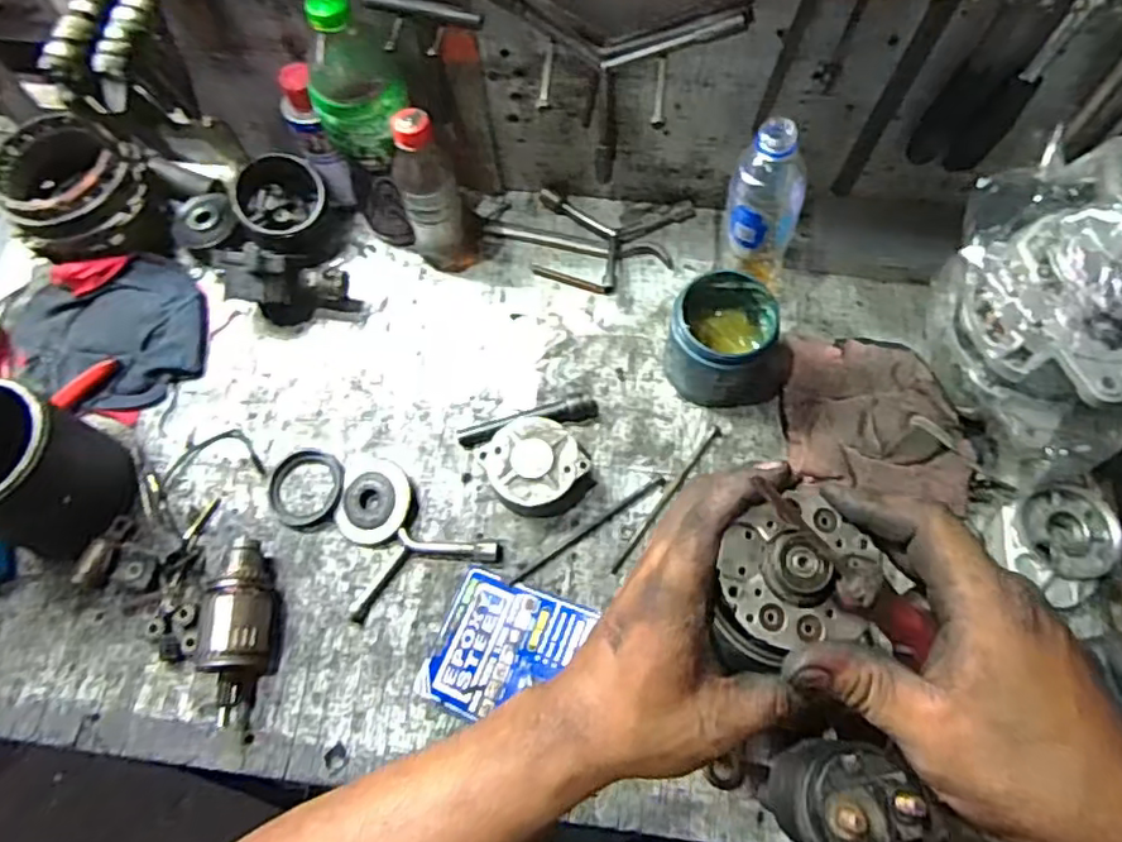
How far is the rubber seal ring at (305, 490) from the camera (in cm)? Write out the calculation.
Endpoints: (305, 449), (305, 532)
Actual size: about 7.4 cm
Apparent size = 532 - 449 = 83 px
Focal length: about 740 px
Depth = focal length * actual size / apparent size = 740 * 7.4 / 83 = 66.0 cm
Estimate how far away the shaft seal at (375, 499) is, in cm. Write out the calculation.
Endpoints: (375, 460), (375, 548)
Actual size: about 7.7 cm
Apparent size = 548 - 460 = 88 px
Depth = focal length * actual size / apparent size = 740 * 7.7 / 88 = 64.8 cm
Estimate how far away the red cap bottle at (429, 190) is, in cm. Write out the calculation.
Endpoints: (404, 107), (456, 272)
Actual size: about 16.2 cm
Apparent size = sqrt((456 - 404)^2 + (272 - 107)^2) = 173 px
Depth = focal length * actual size / apparent size = 740 * 16.2 / 173 = 69.3 cm
